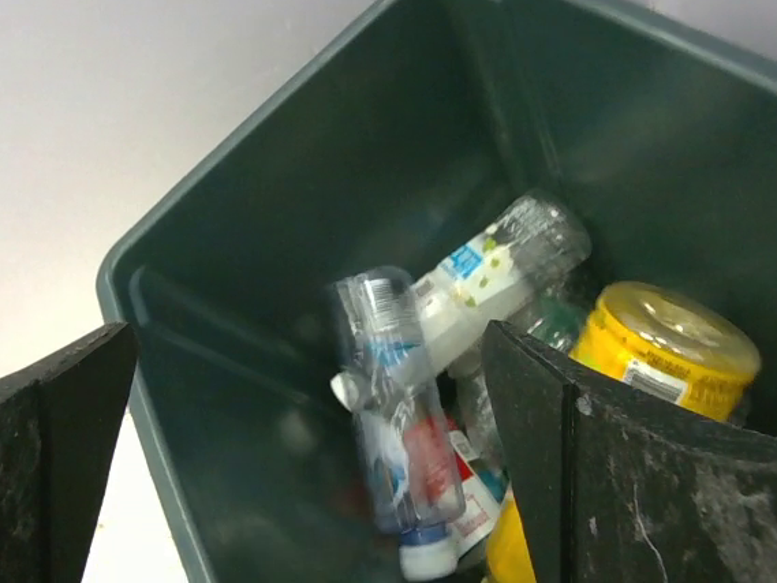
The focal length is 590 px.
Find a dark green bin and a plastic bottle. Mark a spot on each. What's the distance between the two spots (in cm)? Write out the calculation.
Dark green bin: at (507, 83), depth ≈ 34.4 cm
Plastic bottle: at (402, 425), depth ≈ 35.5 cm
Gap across the image ≈ 21.1 cm
Depth gap = 35.5 - 34.4 = 1.1 cm
Total distance = √(gap across the image² + depth gap²) = √(21.1² + 1.1²) = 21.1 cm
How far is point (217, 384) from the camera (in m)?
0.33
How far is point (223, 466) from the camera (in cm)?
27.3
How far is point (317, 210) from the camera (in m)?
0.37
